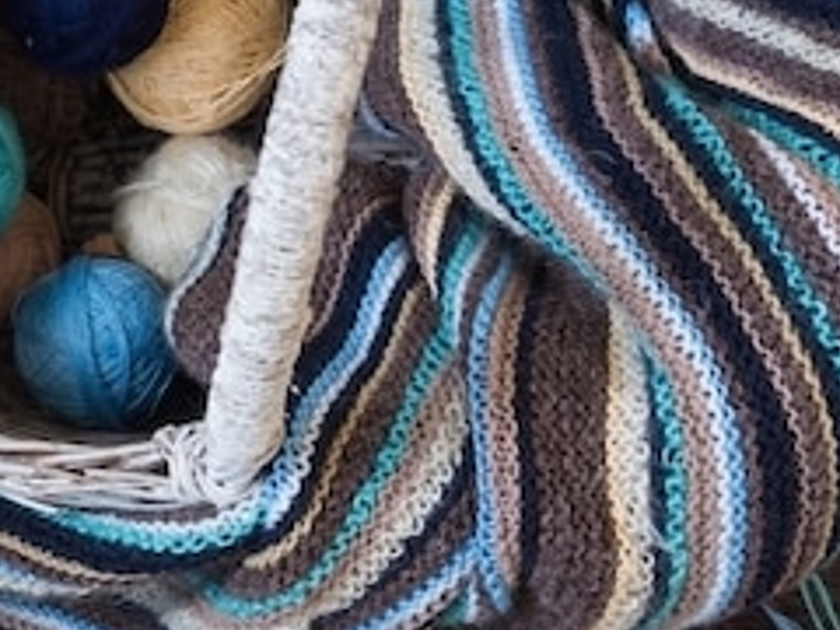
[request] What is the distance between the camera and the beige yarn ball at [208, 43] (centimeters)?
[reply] 118.5cm
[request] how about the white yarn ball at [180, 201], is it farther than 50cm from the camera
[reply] Yep
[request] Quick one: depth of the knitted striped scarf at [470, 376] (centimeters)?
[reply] 107.7cm
